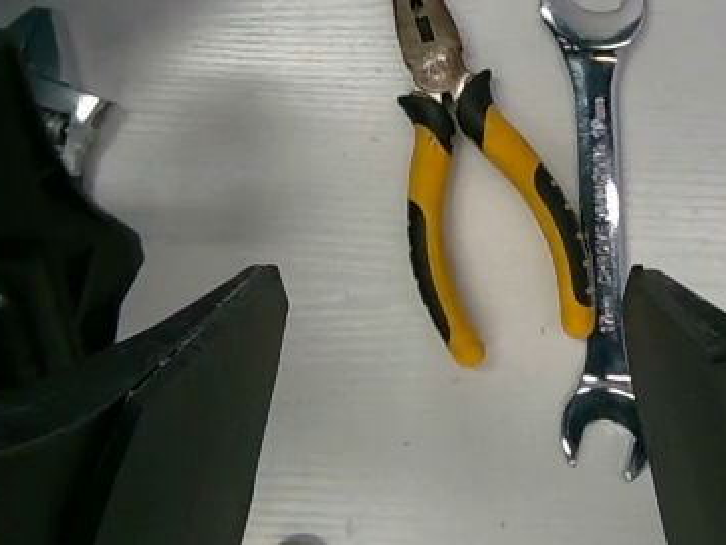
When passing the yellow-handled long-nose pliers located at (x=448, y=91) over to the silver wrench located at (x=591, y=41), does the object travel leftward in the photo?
No
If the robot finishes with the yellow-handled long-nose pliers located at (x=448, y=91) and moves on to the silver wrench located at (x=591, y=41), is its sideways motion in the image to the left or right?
Right
